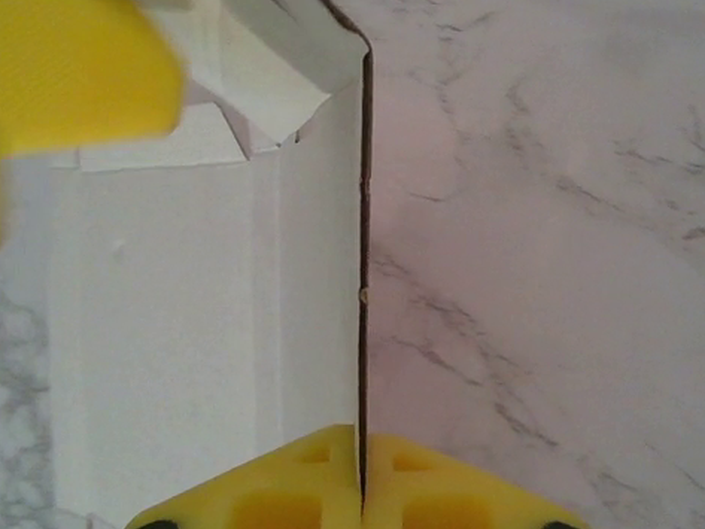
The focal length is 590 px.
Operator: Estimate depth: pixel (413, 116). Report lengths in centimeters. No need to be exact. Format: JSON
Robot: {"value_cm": 30}
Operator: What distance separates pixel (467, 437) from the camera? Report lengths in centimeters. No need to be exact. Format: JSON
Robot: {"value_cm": 26}
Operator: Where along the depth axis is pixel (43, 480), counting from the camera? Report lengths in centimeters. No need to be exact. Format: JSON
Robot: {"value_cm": 36}
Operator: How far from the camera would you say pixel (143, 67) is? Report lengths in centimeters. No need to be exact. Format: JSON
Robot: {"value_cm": 11}
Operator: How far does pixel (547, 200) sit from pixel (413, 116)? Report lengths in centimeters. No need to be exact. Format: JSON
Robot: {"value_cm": 8}
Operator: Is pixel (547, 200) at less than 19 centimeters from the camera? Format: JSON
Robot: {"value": false}
